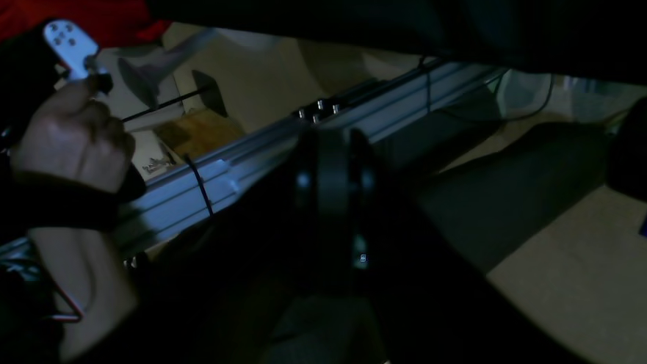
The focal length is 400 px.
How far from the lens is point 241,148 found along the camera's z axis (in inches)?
17.09

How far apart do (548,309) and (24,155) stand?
4.379ft

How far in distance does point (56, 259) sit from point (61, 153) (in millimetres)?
80

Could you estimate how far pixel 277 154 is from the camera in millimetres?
445

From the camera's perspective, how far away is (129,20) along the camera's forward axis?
0.927 m

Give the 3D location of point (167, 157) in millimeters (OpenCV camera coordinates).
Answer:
(-1081, -172, 2770)

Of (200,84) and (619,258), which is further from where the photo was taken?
(200,84)

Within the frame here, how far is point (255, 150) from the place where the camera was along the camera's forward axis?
0.437 metres

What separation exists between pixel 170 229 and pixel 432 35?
12.74 inches

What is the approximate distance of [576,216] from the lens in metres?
1.014

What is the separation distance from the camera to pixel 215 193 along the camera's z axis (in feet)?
1.392

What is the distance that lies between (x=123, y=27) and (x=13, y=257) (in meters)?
0.795

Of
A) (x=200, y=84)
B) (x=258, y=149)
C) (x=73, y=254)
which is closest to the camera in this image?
(x=73, y=254)

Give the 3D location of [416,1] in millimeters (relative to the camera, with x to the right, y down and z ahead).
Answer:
(50, -97, 212)

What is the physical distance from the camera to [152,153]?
288.6cm

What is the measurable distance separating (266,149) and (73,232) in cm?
20.0

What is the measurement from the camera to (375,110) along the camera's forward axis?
1.640 feet

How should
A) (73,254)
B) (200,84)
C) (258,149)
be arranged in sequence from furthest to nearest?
(200,84)
(258,149)
(73,254)

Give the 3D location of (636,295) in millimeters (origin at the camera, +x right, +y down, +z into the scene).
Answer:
(768, 279, 966)

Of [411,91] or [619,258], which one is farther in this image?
[619,258]

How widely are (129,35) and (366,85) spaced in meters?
0.725

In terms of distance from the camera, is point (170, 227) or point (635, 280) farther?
point (635, 280)

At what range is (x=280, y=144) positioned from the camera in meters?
0.449
